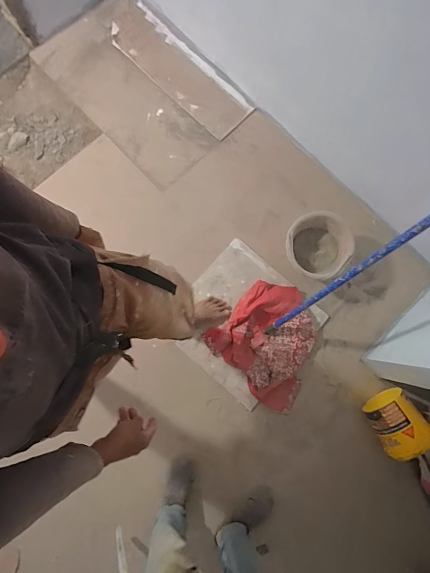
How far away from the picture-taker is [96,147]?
147.7 cm

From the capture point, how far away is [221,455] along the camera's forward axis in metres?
1.265

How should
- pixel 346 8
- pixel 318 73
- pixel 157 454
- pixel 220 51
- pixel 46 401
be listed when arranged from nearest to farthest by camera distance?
pixel 46 401 → pixel 346 8 → pixel 318 73 → pixel 157 454 → pixel 220 51

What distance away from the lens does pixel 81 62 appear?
1.523m

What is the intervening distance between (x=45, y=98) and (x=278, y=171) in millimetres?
1051

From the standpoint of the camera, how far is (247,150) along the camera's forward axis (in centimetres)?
144.8

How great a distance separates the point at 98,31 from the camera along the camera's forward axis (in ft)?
4.999

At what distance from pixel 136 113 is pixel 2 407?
1460 mm

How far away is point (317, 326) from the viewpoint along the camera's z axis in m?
1.345

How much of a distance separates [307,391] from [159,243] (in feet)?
2.764

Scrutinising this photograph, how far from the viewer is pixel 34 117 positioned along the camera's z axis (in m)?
1.498

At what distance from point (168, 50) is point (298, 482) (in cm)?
184.8

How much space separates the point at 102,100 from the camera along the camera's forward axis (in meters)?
1.493

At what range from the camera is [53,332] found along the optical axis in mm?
381

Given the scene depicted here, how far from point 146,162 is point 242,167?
411 millimetres

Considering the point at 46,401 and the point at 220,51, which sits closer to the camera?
the point at 46,401

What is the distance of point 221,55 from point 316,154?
55.3 cm

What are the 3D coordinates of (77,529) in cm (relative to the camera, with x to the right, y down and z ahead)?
(-49.5, 88.3, 121.6)

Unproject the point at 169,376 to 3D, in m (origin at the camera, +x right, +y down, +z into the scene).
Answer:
(-0.175, 0.356, 1.322)

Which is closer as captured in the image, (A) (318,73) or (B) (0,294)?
(B) (0,294)

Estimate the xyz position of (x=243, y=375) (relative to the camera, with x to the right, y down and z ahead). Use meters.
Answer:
(0.113, 0.344, 1.288)

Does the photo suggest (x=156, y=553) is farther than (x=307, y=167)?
No

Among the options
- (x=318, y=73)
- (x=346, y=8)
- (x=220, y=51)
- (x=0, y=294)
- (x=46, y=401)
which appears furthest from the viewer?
(x=220, y=51)
